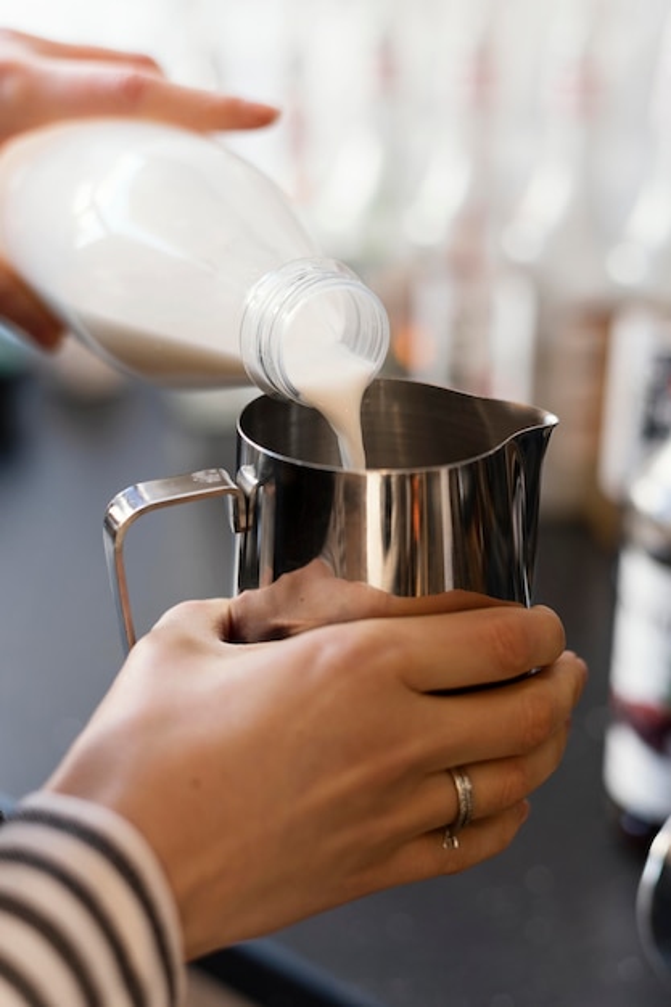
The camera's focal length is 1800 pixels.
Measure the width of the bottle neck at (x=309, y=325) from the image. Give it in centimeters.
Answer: Just about 3.5cm.
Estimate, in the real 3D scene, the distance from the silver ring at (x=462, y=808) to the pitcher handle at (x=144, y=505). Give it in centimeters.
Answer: That's roughly 11.7cm.
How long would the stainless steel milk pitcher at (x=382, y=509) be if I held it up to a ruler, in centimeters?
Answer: It's 11.5cm long.
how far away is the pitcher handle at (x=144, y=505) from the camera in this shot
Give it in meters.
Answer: Roughly 0.470m.
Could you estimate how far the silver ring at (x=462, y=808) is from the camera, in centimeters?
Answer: Maybe 48.2cm.
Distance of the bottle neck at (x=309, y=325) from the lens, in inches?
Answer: Its depth is about 19.9in.
